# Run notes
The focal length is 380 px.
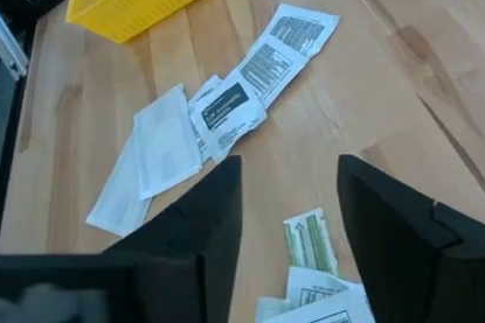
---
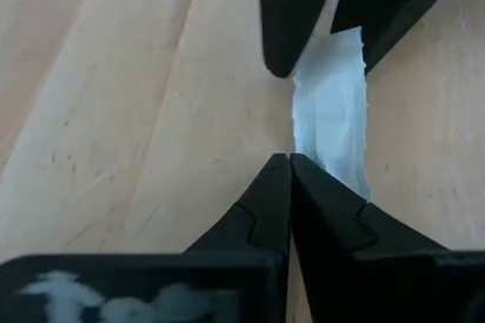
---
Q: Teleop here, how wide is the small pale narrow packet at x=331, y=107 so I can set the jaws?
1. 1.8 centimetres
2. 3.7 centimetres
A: 1
